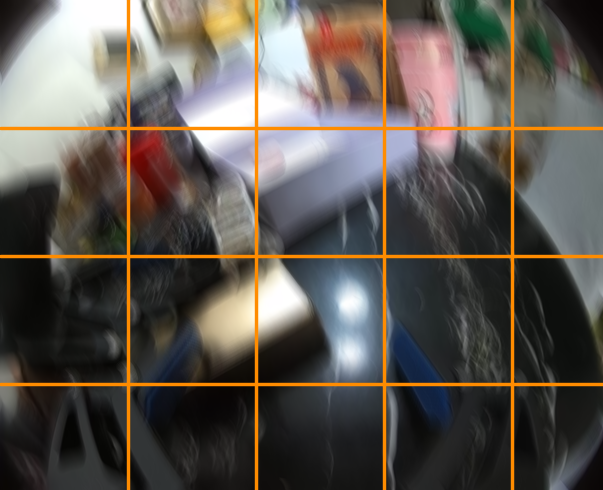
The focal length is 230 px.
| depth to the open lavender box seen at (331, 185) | 216 mm. |
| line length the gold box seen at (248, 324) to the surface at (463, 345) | 127 mm. |
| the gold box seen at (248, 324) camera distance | 119 mm. |
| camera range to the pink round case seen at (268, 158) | 333 mm. |
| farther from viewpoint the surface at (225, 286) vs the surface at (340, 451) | The surface at (225, 286). |
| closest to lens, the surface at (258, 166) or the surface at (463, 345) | The surface at (463, 345). |
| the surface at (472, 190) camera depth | 190 mm. |
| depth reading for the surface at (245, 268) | 155 mm. |
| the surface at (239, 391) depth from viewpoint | 128 mm. |
